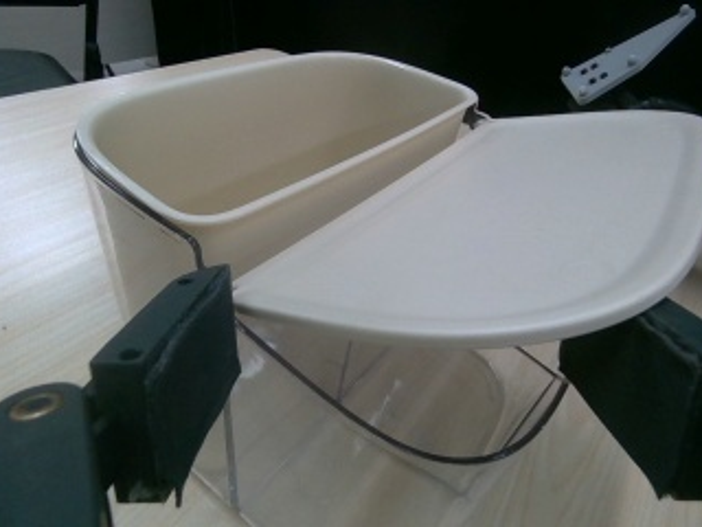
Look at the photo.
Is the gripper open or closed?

The gripper is open, with its two jaws spread apart.

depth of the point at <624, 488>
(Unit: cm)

About 22.6 cm from the camera.

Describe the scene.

A cream tub with an open top stands on a light wooden table, beside a flat cream lid with a curved edge. Below the lid is a clear, see-through compartment with a dark metal wire around it. Dark green gripper jaws are in the foreground, and the background is mostly black.

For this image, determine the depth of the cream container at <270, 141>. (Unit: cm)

Maybe 21.0 cm.

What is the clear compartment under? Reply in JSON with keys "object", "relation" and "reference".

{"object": "clear compartment", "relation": "under", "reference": "cream lid"}

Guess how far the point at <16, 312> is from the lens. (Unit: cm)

25.1 cm from the camera.

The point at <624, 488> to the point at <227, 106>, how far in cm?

Approximately 25.1 cm.

